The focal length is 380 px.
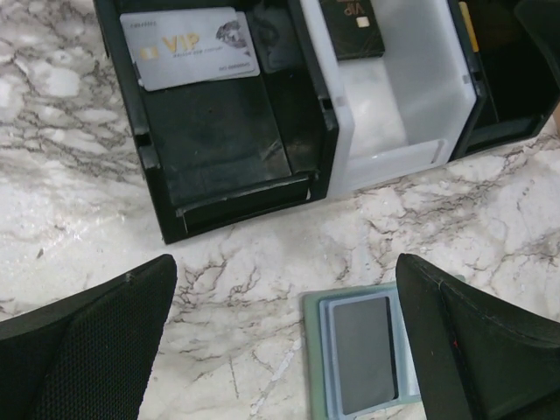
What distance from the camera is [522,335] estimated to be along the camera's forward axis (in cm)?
6.6

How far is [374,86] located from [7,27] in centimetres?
28.0

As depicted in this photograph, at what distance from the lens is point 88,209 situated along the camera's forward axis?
266mm

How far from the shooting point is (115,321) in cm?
10.2

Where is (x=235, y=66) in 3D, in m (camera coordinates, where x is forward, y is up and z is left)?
(0.302, 0.112, 0.034)

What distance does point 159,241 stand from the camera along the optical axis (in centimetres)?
27.7

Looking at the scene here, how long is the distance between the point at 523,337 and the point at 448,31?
0.28 m

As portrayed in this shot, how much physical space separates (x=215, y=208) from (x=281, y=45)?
12.4 cm

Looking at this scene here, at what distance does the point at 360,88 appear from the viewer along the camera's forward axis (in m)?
0.34

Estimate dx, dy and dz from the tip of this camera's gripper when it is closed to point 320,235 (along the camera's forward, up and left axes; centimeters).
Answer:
(16.5, -0.1, -3.2)

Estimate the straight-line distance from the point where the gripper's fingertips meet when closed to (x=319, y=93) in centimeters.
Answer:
13.3

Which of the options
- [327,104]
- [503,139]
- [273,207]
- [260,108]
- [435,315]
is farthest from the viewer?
[503,139]

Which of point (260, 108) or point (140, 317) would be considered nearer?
point (140, 317)

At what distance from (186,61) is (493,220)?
322 millimetres

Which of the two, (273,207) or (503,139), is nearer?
(273,207)

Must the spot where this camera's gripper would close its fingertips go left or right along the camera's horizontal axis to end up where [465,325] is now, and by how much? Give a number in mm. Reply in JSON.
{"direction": "right", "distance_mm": 41}

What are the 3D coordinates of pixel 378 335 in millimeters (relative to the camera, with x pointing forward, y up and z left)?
(305, -103, -81)

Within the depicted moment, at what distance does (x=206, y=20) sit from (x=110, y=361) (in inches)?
10.74

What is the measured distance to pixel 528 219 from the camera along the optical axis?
1.267 feet

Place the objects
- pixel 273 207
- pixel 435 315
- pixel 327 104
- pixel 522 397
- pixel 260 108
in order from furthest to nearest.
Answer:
pixel 260 108, pixel 273 207, pixel 327 104, pixel 435 315, pixel 522 397

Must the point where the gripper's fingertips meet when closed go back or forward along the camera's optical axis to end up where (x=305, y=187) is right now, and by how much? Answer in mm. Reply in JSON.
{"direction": "forward", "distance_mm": 122}

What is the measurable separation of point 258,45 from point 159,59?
3.04 inches

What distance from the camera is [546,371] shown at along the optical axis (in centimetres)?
5.7

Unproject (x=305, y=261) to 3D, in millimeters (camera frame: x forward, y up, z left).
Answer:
(308, -42, -21)

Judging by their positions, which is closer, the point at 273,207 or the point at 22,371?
the point at 22,371

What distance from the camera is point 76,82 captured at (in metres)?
0.27

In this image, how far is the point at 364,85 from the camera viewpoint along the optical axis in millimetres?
340
